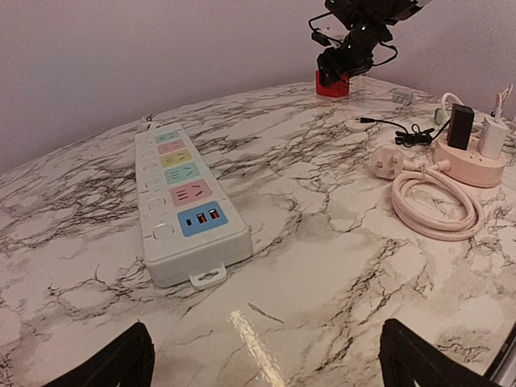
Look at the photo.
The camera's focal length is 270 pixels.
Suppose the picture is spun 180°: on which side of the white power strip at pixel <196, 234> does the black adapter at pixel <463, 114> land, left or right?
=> left
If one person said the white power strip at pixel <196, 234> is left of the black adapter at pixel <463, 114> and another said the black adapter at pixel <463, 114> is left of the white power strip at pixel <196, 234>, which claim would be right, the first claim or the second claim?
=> the first claim
